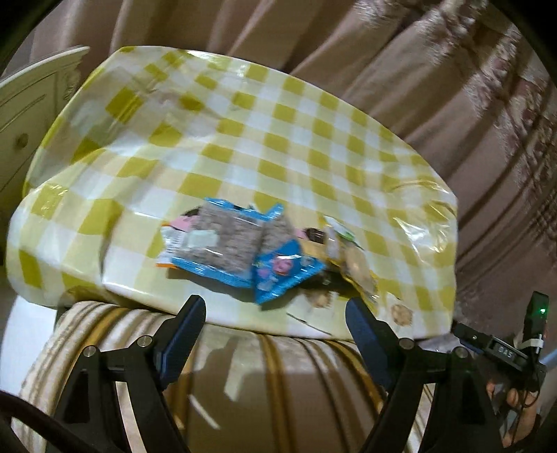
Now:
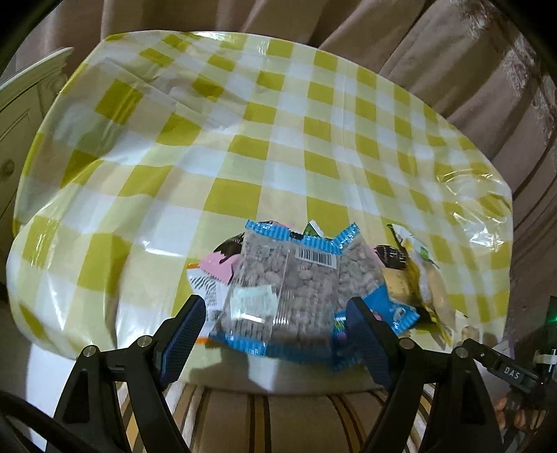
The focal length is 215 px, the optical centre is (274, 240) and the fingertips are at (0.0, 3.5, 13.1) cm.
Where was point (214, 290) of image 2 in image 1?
[177, 236]
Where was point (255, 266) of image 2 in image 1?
[206, 219]
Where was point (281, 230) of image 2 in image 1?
[228, 204]
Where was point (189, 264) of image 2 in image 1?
[163, 223]
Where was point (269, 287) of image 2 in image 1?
[213, 231]
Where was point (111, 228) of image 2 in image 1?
[110, 196]
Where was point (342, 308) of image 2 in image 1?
[264, 254]
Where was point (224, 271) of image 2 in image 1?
[185, 225]
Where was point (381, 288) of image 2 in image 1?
[294, 243]
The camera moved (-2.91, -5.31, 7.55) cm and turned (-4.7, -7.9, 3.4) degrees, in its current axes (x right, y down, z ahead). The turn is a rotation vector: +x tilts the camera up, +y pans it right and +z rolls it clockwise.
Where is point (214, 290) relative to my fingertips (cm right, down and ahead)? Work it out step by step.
Same point in image 1: (177, 236)
Lens distortion: small
With the camera's turn undone = (177, 236) rotated by (4.7, 7.9, -3.4) degrees = (210, 224)
Shift in y = 224 - 290 = -66 px
Pixels from centre = 224 - 240 = -16 px
Depth = (focal length · move down - pixels from centre · move ahead) / shift = (215 · (-5.31) - (-16) · 7.55) / (-66) = (-1141.65 - (-120.8)) / (-66) = -1020.85 / (-66) = 15.5 cm
Right of the camera ≈ -4.6 cm
Down from the camera ≈ 3.8 cm
Offset = (right, down, depth) - fingertips = (-4.6, 3.8, 15.5) - (0.0, 3.5, 13.1) = (-4.6, 0.3, 2.4) cm
Between the fingers? no
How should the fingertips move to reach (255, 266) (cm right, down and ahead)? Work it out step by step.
Same point in image 1: (206, 219)
Lens distortion: small
With the camera's turn undone = (206, 219) rotated by (4.7, 7.9, -3.4) degrees = (235, 205)
Shift in y = 205 - 266 = -61 px
Pixels from centre = 205 - 240 = -35 px
Depth = (focal length · move down - pixels from centre · move ahead) / shift = (215 · (-5.31) - (-35) · 7.55) / (-61) = (-1141.65 - (-264.25)) / (-61) = -877.4 / (-61) = 14.4 cm
Right of the camera = (x - centre x) · depth / focal length = (255 - 274) · 14.4 / 215 = -1.3 cm
Down from the camera = (y - centre y) · depth / focal length = (266 - 240) · 14.4 / 215 = 1.7 cm
Offset = (right, down, depth) - fingertips = (-1.3, 1.7, 14.4) - (0.0, 3.5, 13.1) = (-1.3, -1.8, 1.3) cm
Between the fingers? no
